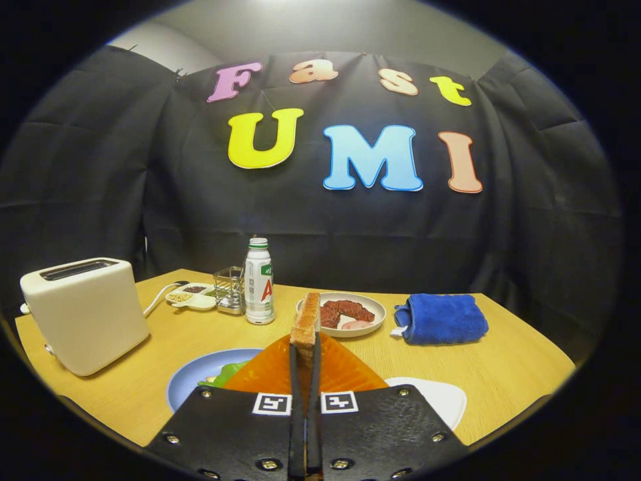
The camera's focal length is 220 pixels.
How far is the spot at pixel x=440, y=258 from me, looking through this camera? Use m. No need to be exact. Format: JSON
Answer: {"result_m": 0.73}
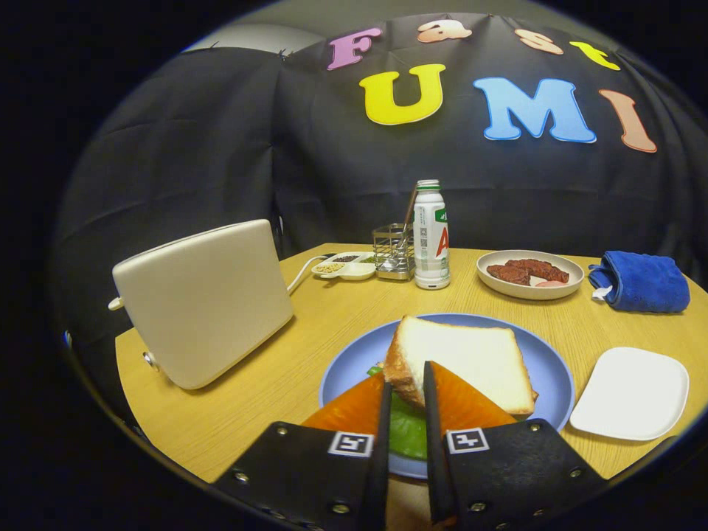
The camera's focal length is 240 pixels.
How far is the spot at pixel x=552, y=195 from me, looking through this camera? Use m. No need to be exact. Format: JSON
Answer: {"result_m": 0.49}
